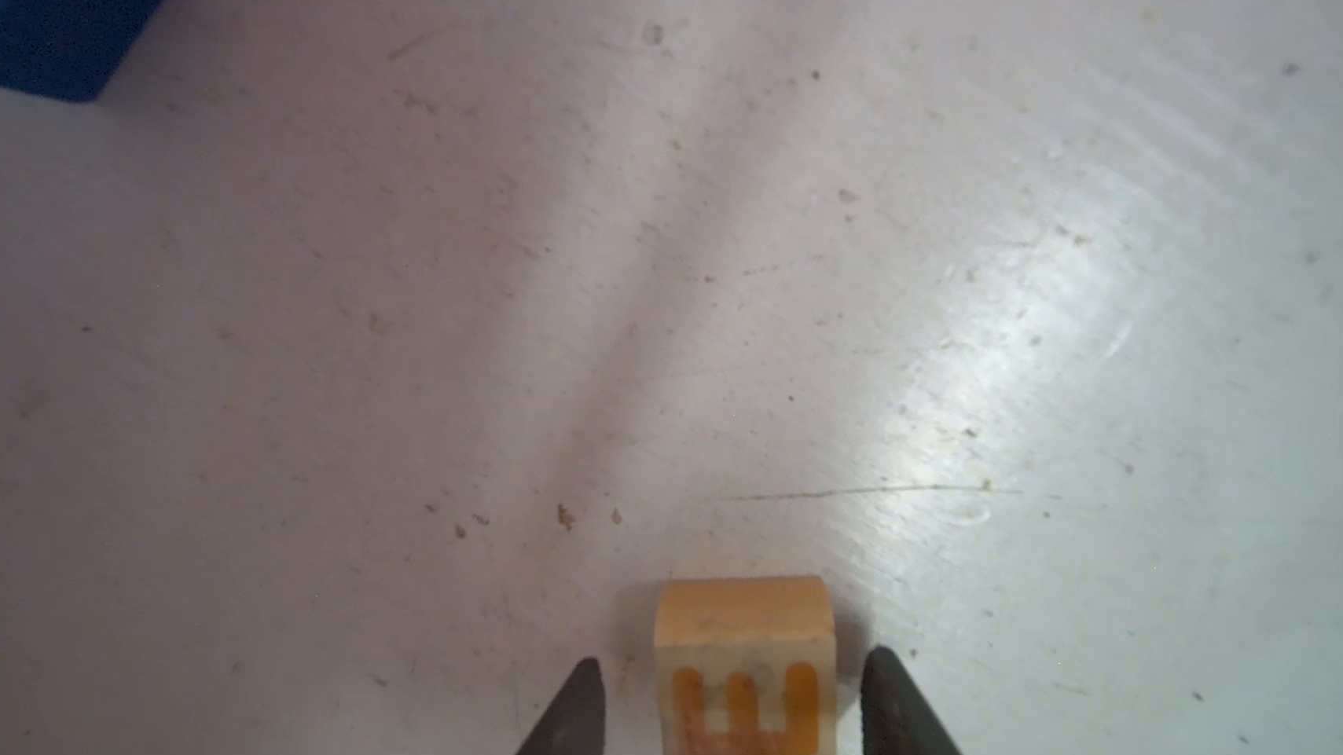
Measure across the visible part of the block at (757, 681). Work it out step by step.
Actual size ≈ 2.9 cm
Endpoints: (657, 684), (835, 680)
Apparent size = √((835 - 657)² + (684 - 680)²) = 178 px
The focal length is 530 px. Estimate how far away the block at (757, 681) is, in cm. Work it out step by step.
Depth = focal length × actual size / apparent size = 530 × 2.9 / 178 = 8.6 cm
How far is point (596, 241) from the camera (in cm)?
8.5
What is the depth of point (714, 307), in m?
0.087
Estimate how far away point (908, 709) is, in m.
0.079
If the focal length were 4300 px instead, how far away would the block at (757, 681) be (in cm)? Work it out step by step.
Depth = focal length × actual size / apparent size = 4300 × 2.9 / 178 = 70.1 cm
